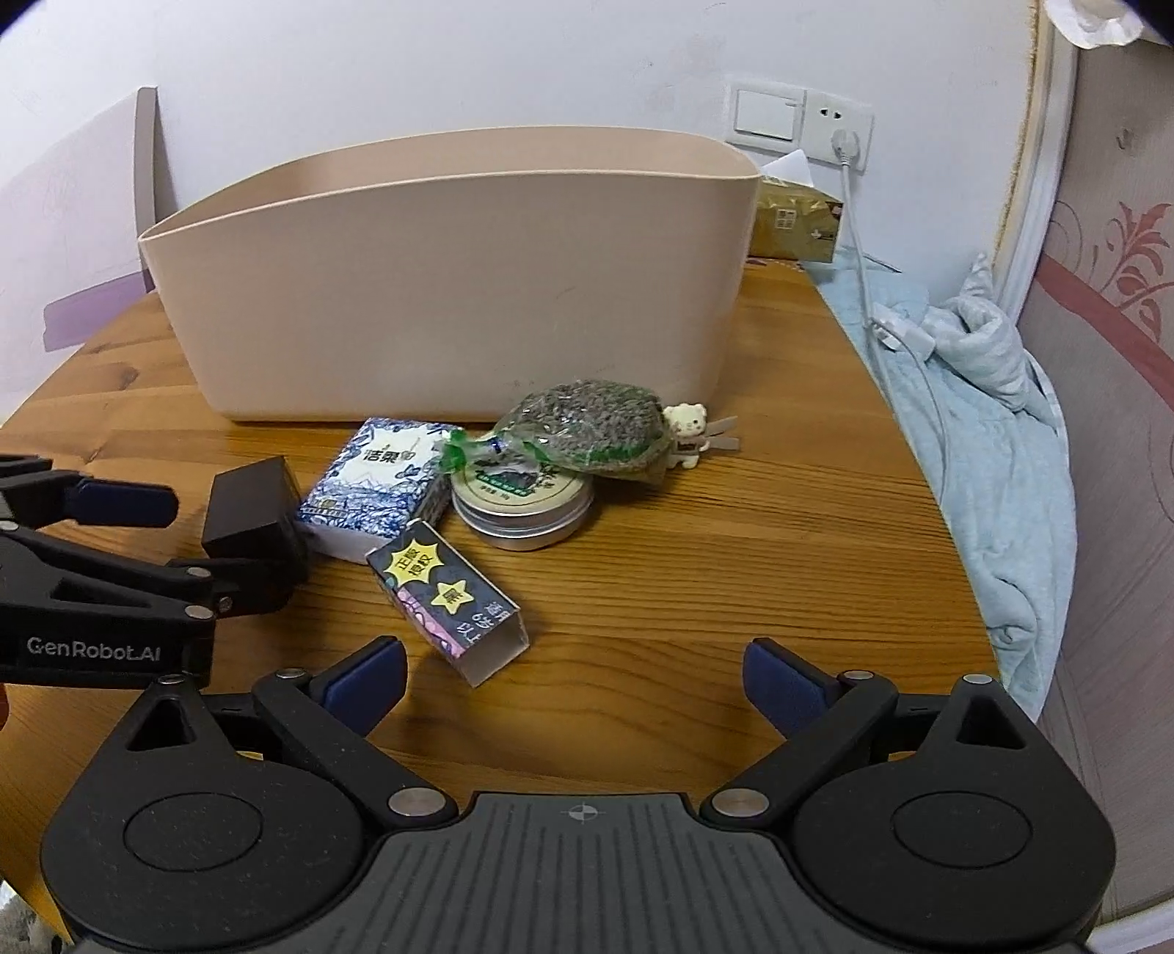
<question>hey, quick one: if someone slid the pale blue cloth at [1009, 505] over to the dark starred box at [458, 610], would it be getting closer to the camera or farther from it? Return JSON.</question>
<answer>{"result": "closer"}</answer>
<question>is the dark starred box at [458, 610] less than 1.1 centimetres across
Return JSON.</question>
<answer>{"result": false}</answer>
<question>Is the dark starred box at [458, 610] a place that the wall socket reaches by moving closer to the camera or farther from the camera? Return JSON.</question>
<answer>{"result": "closer"}</answer>
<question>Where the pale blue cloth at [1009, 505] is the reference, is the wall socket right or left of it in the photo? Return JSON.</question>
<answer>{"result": "left"}</answer>
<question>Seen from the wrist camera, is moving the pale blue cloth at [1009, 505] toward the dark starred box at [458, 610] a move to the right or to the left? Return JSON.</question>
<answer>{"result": "left"}</answer>
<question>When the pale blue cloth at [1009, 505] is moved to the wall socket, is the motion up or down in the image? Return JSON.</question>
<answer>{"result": "up"}</answer>
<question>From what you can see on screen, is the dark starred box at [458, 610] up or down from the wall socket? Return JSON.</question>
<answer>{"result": "down"}</answer>
